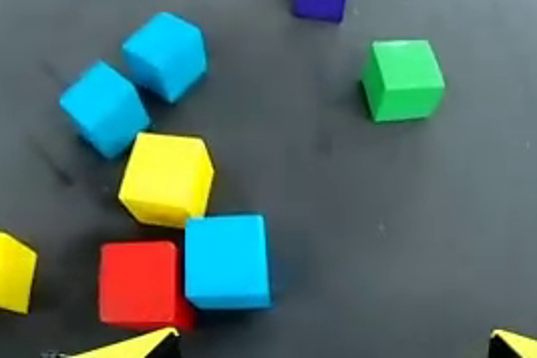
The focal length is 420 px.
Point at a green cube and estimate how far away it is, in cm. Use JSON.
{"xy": [401, 77], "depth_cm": 19.2}
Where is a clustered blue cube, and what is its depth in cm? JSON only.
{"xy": [105, 107], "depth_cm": 17.2}
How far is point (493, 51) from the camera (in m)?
0.249
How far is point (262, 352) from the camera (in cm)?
16.2
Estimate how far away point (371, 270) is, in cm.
18.2
